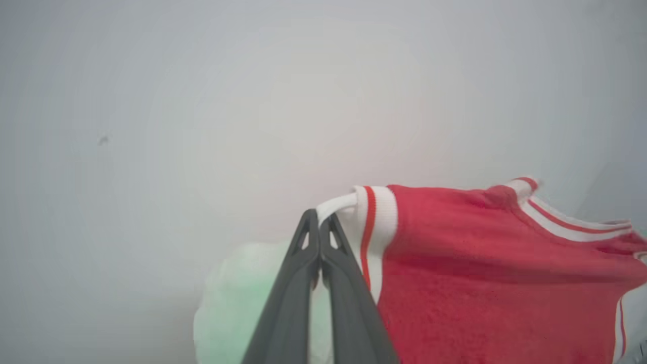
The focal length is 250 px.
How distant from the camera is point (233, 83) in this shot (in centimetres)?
24.6

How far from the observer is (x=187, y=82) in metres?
0.236

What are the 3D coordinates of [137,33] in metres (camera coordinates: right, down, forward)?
(-0.169, -0.145, 0.216)

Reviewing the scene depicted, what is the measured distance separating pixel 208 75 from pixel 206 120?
43 millimetres

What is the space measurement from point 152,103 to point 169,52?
0.050m

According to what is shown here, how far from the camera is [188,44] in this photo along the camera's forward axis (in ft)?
0.750

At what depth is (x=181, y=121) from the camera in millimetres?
250

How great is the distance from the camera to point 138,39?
8.53 inches

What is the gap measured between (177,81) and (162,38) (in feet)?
0.123

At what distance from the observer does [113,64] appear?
215 mm

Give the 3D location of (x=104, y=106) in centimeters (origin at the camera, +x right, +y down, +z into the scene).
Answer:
(-20.8, -8.2, 22.6)

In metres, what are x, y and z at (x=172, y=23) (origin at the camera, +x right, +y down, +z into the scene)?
(-0.140, -0.157, 0.222)

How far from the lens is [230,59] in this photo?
0.238 m

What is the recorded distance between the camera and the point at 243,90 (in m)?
0.253

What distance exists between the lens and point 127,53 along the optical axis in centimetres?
21.6
